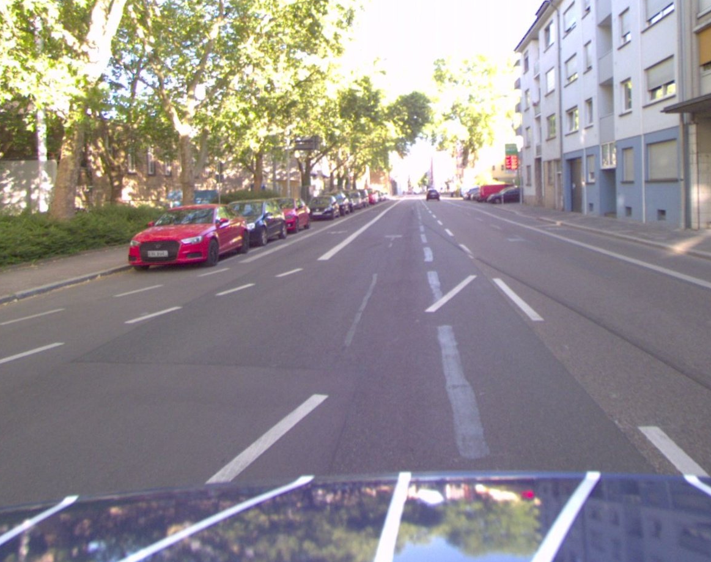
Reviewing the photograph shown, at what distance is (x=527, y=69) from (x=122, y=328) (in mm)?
39608

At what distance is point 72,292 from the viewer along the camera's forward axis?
11.5 m

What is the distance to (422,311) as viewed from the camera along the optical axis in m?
7.75

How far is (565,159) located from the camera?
3044 cm

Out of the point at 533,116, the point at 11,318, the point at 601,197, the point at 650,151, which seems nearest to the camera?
the point at 11,318

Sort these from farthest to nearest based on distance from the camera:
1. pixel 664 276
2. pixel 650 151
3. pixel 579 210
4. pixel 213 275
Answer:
pixel 579 210, pixel 650 151, pixel 213 275, pixel 664 276

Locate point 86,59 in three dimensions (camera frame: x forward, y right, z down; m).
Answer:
(15.02, -7.15, -6.06)

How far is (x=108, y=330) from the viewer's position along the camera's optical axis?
25.8 feet

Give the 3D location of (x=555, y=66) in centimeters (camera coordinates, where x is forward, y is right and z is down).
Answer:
(3125, 1229, -1300)

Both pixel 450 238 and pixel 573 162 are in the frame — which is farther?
pixel 573 162

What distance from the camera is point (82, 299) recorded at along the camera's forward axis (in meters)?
10.4

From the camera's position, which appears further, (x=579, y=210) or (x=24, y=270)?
(x=579, y=210)

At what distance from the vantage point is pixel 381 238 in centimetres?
1915

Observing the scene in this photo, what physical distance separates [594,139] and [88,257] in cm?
2167

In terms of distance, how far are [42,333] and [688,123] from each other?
17.5 metres

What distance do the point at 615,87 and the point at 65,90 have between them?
20.1 m

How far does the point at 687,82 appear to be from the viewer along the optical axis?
51.4ft

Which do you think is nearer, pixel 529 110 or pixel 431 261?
pixel 431 261

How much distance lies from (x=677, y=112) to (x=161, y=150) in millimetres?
48477

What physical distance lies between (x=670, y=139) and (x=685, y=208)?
268 cm

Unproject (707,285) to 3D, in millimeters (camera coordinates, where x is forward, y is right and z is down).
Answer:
(8987, 5997, 70)

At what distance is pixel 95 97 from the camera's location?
44.9ft

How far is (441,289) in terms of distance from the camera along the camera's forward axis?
9.31 meters
